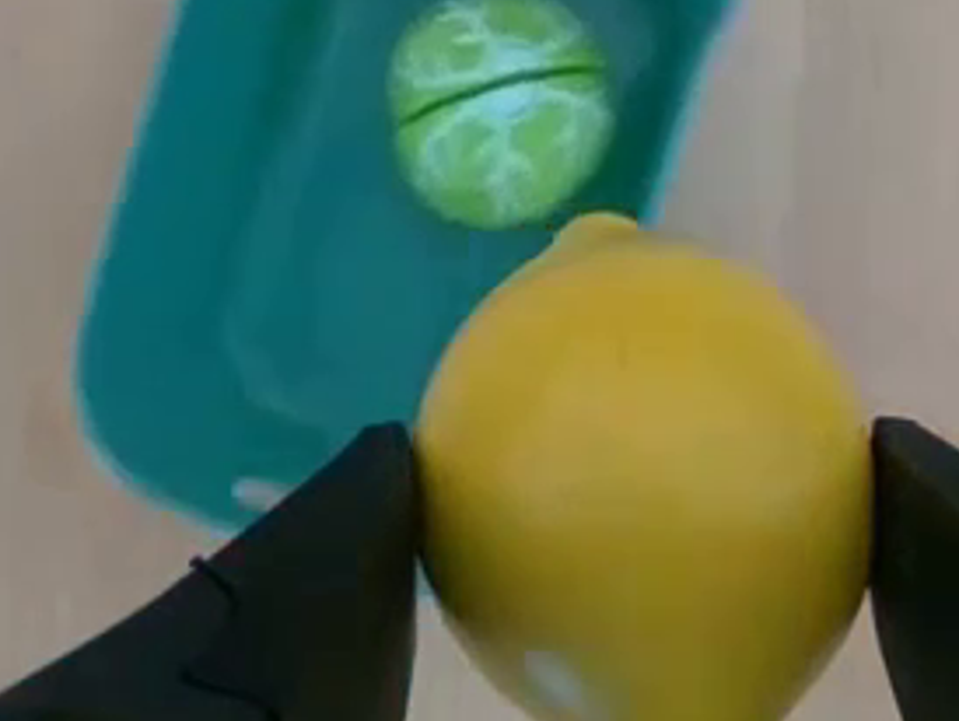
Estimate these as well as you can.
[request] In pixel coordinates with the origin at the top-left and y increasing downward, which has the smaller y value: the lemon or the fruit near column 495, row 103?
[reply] the fruit
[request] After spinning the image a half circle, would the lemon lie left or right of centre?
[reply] left
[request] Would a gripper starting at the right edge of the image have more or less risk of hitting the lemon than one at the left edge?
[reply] more
